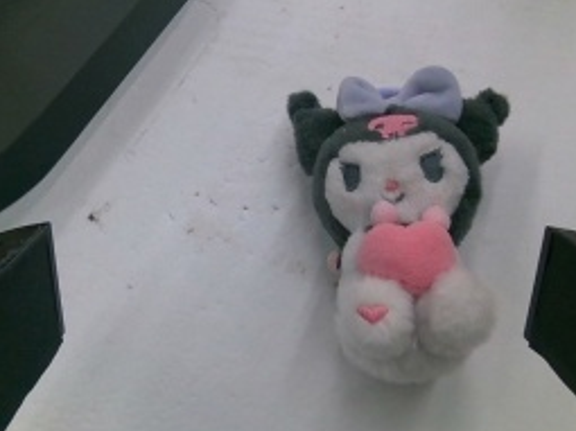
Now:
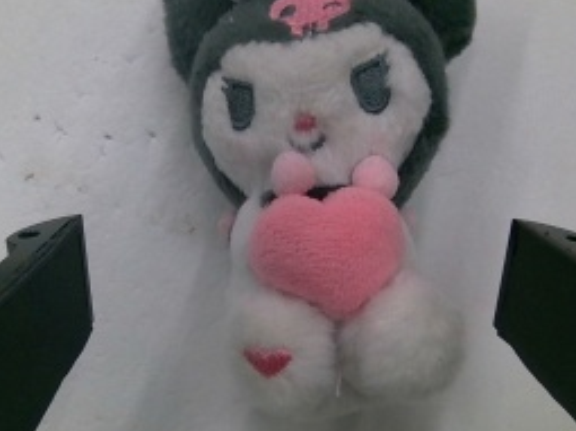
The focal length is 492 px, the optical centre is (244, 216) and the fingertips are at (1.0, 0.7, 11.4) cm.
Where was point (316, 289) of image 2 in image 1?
[402, 271]
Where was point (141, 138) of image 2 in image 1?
[268, 210]
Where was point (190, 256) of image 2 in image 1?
[301, 288]
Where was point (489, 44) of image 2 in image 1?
[513, 162]
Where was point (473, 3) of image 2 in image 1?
[496, 129]
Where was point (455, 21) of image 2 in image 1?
[484, 138]
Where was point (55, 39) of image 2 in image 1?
[211, 146]
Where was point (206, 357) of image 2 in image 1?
[313, 356]
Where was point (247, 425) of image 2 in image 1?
[340, 408]
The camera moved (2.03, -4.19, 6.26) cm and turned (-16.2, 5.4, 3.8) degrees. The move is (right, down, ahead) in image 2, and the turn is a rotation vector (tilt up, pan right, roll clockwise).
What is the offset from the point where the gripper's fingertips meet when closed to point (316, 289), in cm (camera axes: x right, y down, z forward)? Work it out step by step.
Same point in image 1: (402, 271)
Lens distortion: small
Without the rotation = (402, 271) rotated by (16.2, -5.4, -3.8) degrees = (352, 122)
Parallax in y = 122 - 289 = -167 px
Pixels from centre = 122 - 216 = -94 px
Depth = (focal length * move down - pixels from centre * move ahead) / parallax = (492 * (-4.19) - (-94) * 6.26) / (-167) = (-2061.48 - (-588.44)) / (-167) = -1473.04 / (-167) = 8.8 cm
Right of the camera = (x - centre x) * depth / focal length = (316 - 244) * 8.8 / 492 = 1.3 cm
Down from the camera = (y - centre y) * depth / focal length = (289 - 216) * 8.8 / 492 = 1.3 cm
From the fingertips = (right, down, depth) - fingertips = (1.3, 1.3, 8.8) - (1.0, 0.7, 11.4) = (0.3, 0.6, -2.6) cm
Is that point where the fingertips would close? maybe
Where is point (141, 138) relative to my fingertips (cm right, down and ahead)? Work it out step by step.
Same point in image 1: (268, 210)
Lens distortion: small
Without the rotation = (268, 210) rotated by (16.2, -5.4, -3.8) degrees = (216, 66)
Parallax in x = 216 - 141 = 75 px
Pixels from centre = 216 - 244 = -28 px
Depth = (focal length * move right - pixels from centre * move ahead) / parallax = (492 * 2.03 - (-28) * 6.26) / 75 = (998.76 - (-175.28)) / 75 = 1174.04 / 75 = 15.7 cm
Right of the camera = (x - centre x) * depth / focal length = (141 - 244) * 15.7 / 492 = -3.3 cm
Down from the camera = (y - centre y) * depth / focal length = (138 - 216) * 15.7 / 492 = -2.5 cm
From the fingertips = (right, down, depth) - fingertips = (-3.3, -2.5, 15.7) - (1.0, 0.7, 11.4) = (-4.3, -3.2, 4.3) cm
Is that point where the fingertips would close? no
